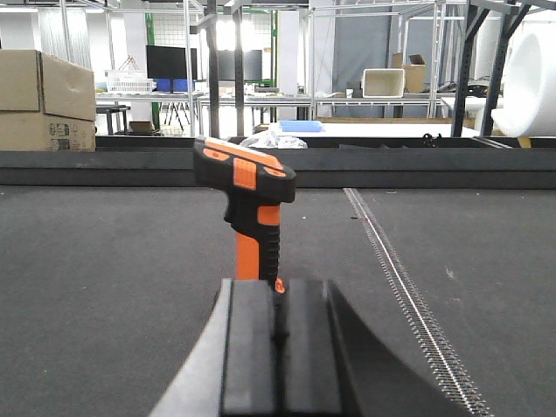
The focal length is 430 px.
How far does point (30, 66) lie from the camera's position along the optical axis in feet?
3.023

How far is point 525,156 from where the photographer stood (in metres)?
0.932

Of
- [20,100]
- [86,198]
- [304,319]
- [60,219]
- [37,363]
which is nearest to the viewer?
[304,319]

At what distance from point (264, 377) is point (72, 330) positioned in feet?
1.321

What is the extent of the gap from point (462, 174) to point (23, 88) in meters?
0.960

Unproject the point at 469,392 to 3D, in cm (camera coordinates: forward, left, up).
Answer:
(35.2, -15.1, -14.5)

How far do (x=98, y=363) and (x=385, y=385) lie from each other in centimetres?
35.7

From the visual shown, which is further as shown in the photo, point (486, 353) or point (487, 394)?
point (486, 353)

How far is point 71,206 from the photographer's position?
818mm

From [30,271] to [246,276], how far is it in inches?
11.86

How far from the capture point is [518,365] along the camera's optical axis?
1.256 feet

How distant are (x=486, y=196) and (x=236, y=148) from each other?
2.200 ft

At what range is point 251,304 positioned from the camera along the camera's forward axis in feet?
0.344

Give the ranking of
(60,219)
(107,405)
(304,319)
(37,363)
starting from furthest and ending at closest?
(60,219) → (37,363) → (107,405) → (304,319)

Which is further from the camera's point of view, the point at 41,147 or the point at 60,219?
the point at 41,147

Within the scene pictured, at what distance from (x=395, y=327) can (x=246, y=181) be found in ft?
0.682

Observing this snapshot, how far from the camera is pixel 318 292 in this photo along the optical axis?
112 mm

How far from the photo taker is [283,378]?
0.277 ft

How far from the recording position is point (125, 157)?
0.951 meters

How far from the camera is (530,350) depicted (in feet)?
1.318

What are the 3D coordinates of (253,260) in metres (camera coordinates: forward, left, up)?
(0.432, 0.024, -0.051)

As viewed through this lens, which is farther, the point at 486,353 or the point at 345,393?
the point at 486,353

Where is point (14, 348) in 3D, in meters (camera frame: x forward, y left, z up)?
(0.396, 0.235, -0.125)
